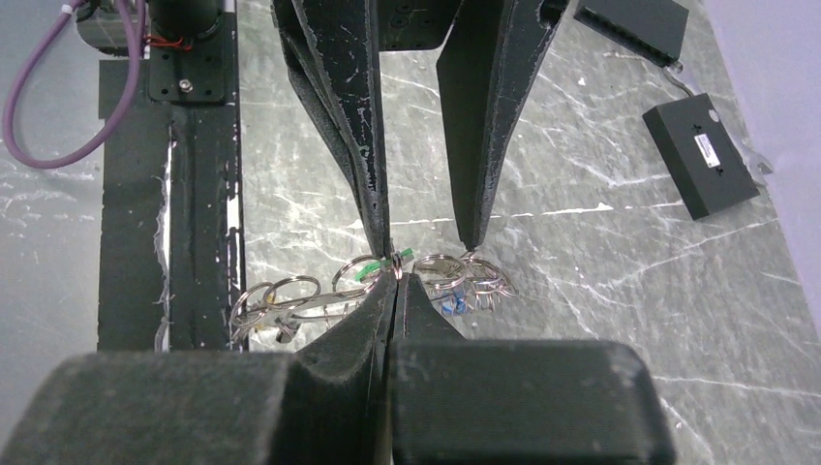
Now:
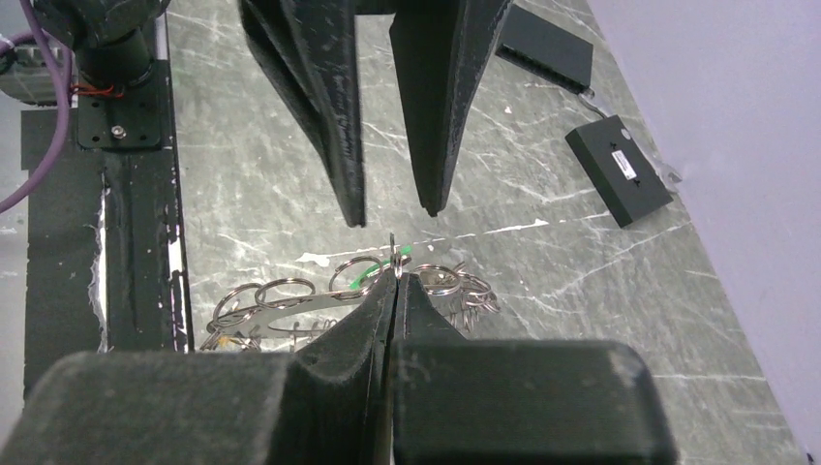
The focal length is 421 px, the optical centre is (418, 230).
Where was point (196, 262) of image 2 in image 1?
[252, 220]
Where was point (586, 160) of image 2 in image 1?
[663, 143]
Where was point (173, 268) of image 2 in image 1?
[231, 225]
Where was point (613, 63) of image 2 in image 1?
[709, 32]
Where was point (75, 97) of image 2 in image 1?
[147, 48]
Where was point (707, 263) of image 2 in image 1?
[789, 267]
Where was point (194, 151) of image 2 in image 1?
[255, 108]
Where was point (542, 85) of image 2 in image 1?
[623, 55]
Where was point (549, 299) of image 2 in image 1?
[604, 290]
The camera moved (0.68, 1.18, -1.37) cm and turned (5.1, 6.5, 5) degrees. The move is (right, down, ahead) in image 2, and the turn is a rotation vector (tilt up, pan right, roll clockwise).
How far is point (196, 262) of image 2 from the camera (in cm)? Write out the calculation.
Match in image 1: (252, 220)
Lens distortion: small
With the camera's turn undone = (252, 220) rotated by (-5.1, -6.5, -5) degrees = (195, 276)
Disparity in y = 276 - 262 = 14 px
Pixels from centre = 276 - 230 = 46 px
Depth = (focal length * move down - pixels from centre * move ahead) / disparity = (421 * 1.18 - 46 * (-1.37)) / 14 = (496.78 - (-63.02)) / 14 = 559.8 / 14 = 40.0 cm
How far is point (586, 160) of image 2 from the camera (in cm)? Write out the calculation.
Match in image 1: (663, 143)
Lens distortion: small
With the camera's turn undone = (663, 143) rotated by (-5.1, -6.5, -5) degrees = (593, 168)
Disparity in y = 168 - 160 = 8 px, too small to triangulate
Depth: about 61.6 cm
